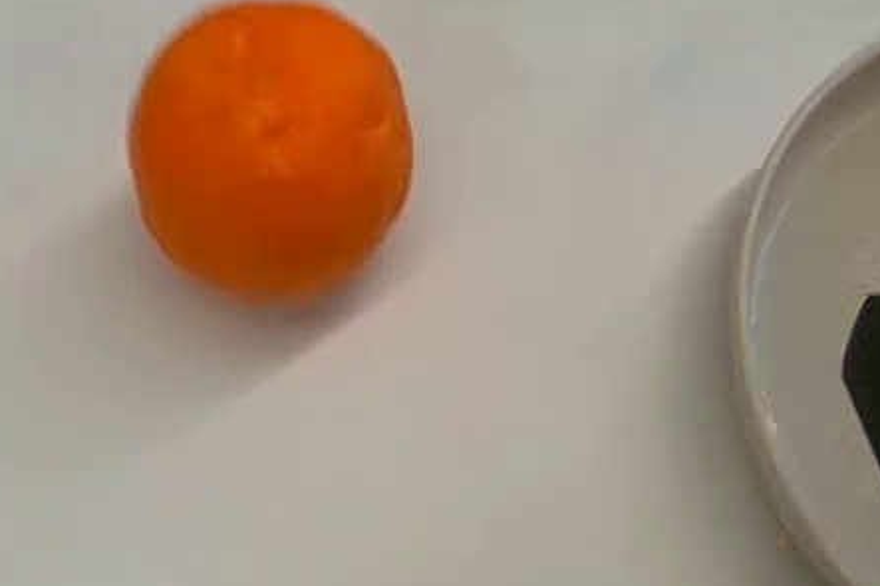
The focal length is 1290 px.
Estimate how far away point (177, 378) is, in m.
0.361
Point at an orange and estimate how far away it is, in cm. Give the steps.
Pixel: (273, 114)
Endpoints: (271, 0), (271, 298)
Apparent size = 298 - 0 = 298 px
Physical size ≈ 7.3 cm
Depth = focal length · physical size / apparent size = 1290 · 7.3 / 298 = 31.6 cm
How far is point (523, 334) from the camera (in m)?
0.365
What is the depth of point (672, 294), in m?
0.370
